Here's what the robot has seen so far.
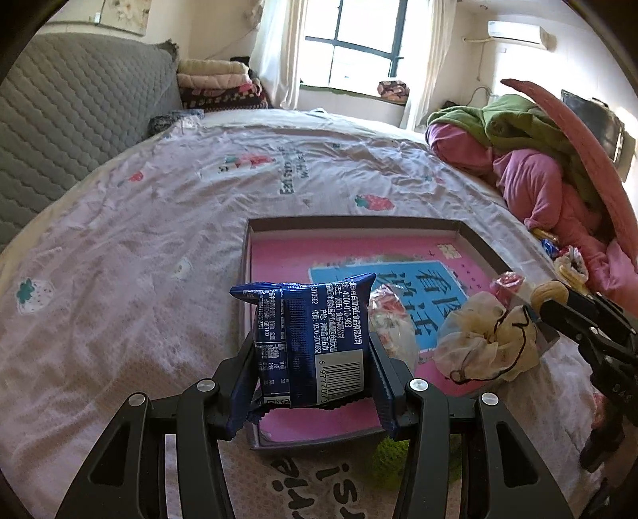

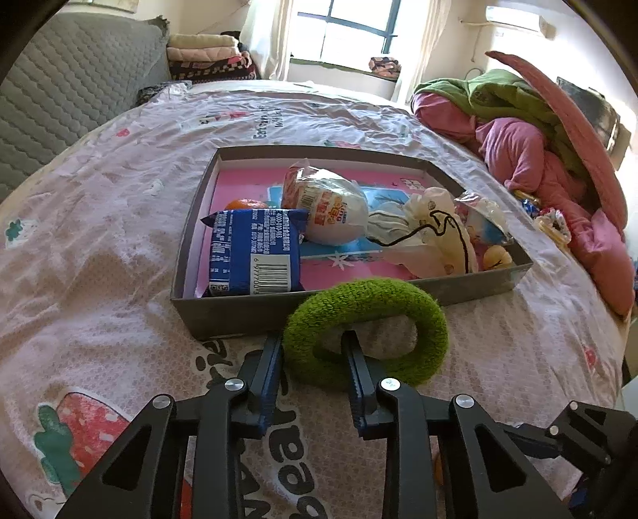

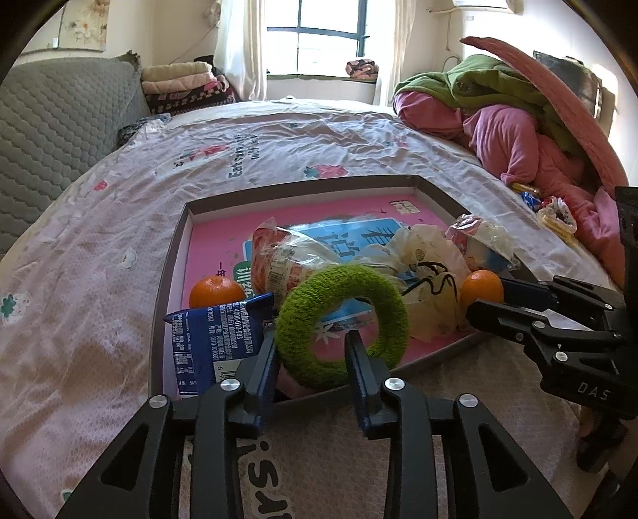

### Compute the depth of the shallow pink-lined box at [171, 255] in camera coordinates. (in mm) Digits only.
183

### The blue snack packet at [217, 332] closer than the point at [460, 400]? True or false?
False

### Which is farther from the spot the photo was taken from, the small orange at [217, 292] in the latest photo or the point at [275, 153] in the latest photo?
point at [275, 153] in the latest photo

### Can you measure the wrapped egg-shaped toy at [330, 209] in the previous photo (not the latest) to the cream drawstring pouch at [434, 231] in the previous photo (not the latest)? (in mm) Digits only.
78

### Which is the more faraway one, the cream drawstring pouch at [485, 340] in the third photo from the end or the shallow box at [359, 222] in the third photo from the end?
shallow box

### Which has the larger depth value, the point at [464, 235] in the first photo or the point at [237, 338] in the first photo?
point at [464, 235] in the first photo

